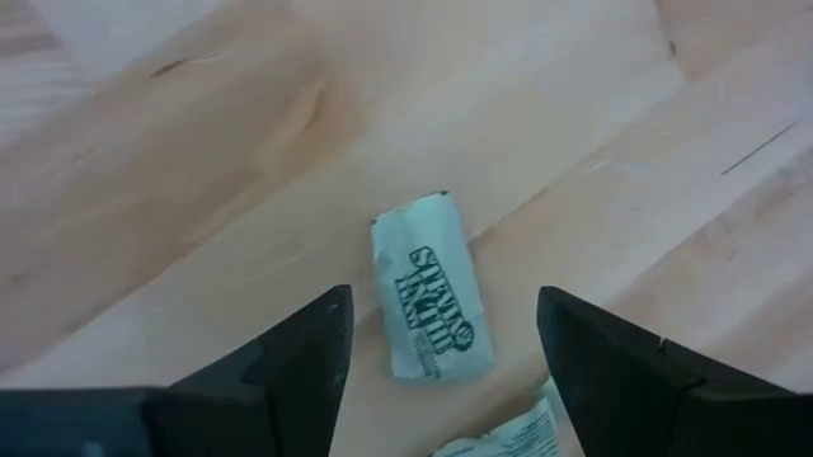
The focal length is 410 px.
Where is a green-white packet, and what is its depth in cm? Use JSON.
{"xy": [436, 325], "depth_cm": 11.9}
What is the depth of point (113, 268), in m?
0.103
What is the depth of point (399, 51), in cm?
10.8
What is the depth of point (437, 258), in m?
0.118
